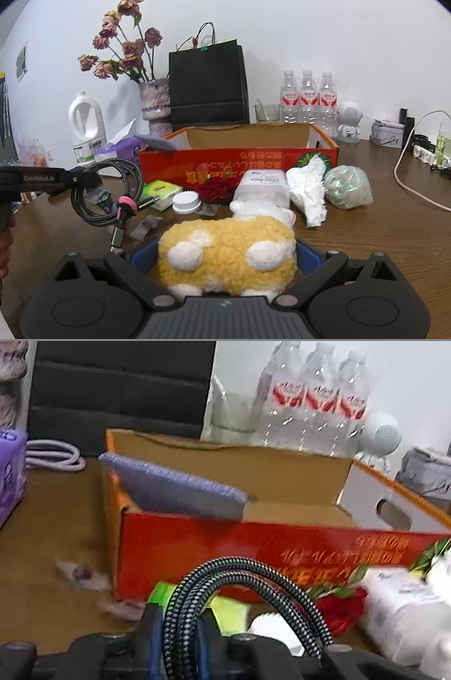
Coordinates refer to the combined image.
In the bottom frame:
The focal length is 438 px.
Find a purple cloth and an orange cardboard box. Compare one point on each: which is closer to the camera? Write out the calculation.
Purple cloth: pixel (177, 486), depth: about 27.5 cm
Orange cardboard box: pixel (276, 550), depth: about 30.5 cm
Comparison: 27.5 < 30.5
Answer: purple cloth
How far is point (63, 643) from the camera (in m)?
0.25
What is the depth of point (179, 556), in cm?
29.2
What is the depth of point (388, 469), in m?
0.76
